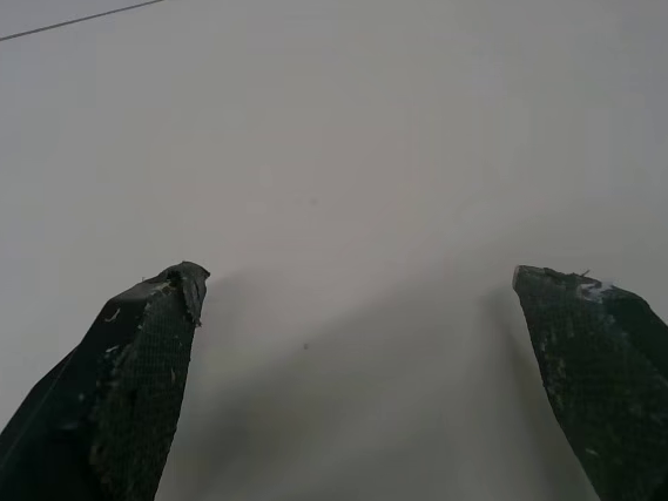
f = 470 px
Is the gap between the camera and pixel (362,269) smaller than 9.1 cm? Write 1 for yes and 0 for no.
0
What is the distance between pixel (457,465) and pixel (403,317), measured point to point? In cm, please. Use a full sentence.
Taking depth into account, pixel (457,465) and pixel (403,317) are 3.7 cm apart.
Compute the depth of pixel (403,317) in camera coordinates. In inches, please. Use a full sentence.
Pixel (403,317) appears at a camera distance of 4.7 in.
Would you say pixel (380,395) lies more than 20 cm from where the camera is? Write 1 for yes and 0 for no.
0
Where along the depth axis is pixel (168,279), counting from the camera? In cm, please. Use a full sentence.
The estimated depth of pixel (168,279) from the camera is 8.9 cm.
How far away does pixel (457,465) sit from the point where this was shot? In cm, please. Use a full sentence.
Relative to the camera, pixel (457,465) sits at a depth of 9.8 cm.
